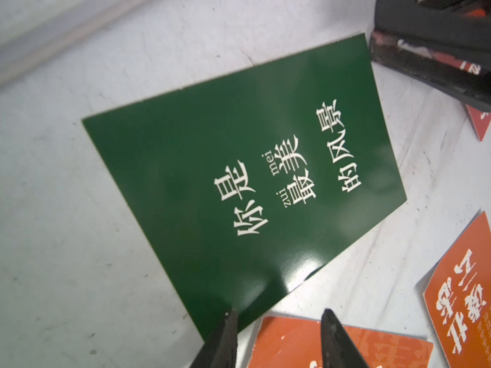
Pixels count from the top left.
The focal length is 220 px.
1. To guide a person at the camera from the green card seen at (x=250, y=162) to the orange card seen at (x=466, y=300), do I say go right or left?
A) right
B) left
A
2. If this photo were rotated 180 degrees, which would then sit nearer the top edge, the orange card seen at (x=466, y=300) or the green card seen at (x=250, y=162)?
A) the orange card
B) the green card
A
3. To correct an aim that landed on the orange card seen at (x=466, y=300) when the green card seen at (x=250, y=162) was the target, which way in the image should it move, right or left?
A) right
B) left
B
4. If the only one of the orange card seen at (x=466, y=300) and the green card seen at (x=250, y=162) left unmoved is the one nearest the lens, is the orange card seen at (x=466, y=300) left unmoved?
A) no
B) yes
A
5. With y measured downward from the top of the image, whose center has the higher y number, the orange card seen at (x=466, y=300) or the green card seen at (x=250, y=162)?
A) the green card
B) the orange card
B
